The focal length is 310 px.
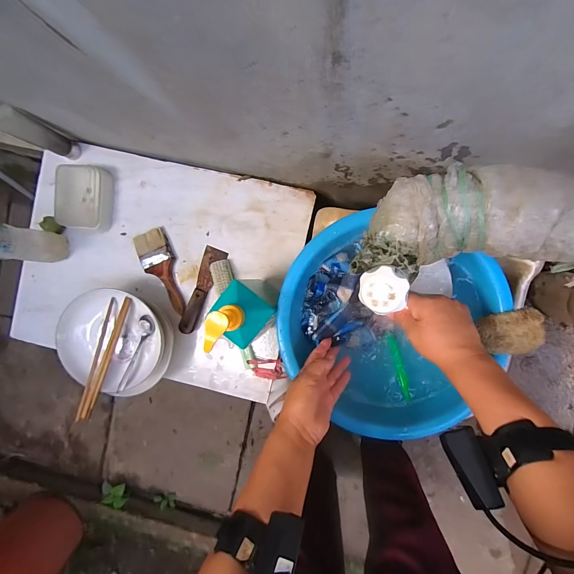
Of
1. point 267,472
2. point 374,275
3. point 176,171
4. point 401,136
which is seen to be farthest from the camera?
point 176,171

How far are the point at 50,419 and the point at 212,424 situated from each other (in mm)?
626

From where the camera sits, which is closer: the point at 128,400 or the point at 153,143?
the point at 153,143

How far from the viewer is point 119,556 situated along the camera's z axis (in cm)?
111.9

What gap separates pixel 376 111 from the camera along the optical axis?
0.261m

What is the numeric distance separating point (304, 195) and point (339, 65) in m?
0.410

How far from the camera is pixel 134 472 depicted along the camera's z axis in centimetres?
114.1

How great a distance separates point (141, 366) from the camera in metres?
0.622

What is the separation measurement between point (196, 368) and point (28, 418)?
97.9 cm

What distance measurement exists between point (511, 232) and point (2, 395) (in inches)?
60.53

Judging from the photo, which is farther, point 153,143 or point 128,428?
point 128,428

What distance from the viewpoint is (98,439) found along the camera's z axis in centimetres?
115.3

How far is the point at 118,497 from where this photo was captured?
108.7 cm

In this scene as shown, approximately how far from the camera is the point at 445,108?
234 millimetres

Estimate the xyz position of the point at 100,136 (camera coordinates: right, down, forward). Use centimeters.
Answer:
(-35.3, -28.7, 62.0)

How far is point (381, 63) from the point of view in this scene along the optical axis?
0.661ft

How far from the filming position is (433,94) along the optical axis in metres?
0.219

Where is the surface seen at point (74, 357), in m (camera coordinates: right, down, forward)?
(-0.402, 0.135, 0.619)

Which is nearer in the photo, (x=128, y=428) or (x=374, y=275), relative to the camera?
(x=374, y=275)

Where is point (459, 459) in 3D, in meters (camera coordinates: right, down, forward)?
(0.177, 0.176, 0.298)

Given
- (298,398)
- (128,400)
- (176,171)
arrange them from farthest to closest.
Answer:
(128,400) → (176,171) → (298,398)

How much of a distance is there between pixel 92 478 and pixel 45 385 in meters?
0.384

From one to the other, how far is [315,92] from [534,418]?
361 millimetres
